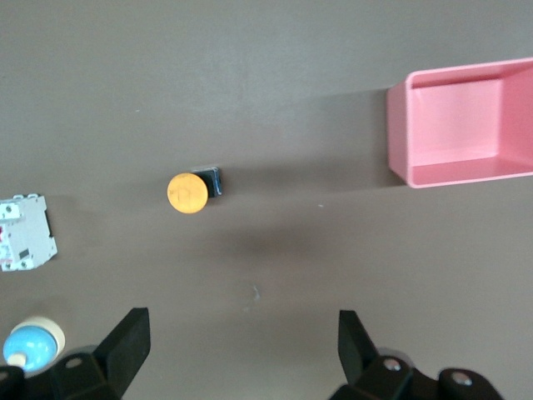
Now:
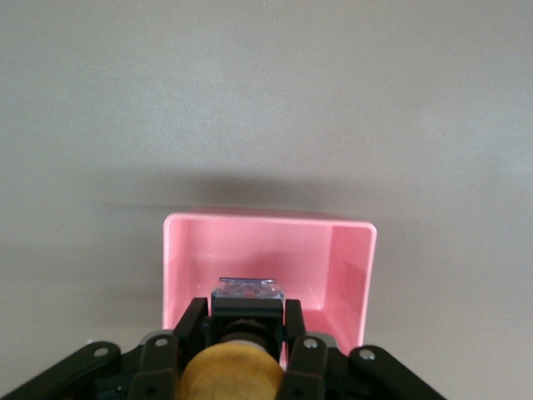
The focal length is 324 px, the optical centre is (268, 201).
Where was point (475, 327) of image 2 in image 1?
out of view
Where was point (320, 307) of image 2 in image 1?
[493, 154]
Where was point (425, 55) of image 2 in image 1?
out of view
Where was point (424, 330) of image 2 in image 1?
out of view
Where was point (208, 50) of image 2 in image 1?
out of view
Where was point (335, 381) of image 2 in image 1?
on the gripper
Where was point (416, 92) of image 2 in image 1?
out of view
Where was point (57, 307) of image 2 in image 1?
[296, 181]
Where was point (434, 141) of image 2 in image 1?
out of view
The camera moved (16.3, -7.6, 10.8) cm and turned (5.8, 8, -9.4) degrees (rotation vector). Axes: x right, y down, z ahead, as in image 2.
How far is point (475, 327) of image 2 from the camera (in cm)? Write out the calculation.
Match in image 1: out of view, so can't triangulate
Estimated depth ≈ 33.3 cm
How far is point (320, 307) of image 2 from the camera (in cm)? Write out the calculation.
Match in image 1: (493, 154)
Lens distortion: small
With the camera's turn undone = (493, 154) rotated by (-5.8, -8, 9.4) degrees = (433, 220)
Disparity in x = 433 − 320 = 113 px
Pixels from centre = 433 − 268 = 165 px
Depth = (focal length × move right − pixels from centre × move ahead) / disparity = (324 × 16.3 − 165 × 10.8) / 113 = (5281.2 − 1782) / 113 = 3499.2 / 113 = 31.0 cm
